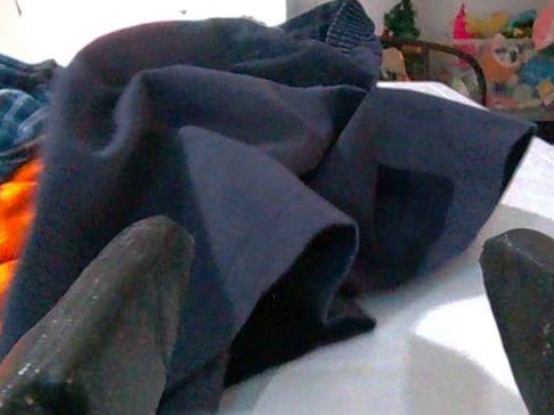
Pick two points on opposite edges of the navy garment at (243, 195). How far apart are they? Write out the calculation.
Physical size ~ 18.5 cm
Edge pixels: (44, 151), (467, 246)
Size in pixels = sqrt((467 - 44)**2 + (246 - 151)**2) = 434 px
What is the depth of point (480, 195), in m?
0.23
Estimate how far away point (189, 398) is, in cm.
16.0
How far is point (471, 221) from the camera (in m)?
0.23
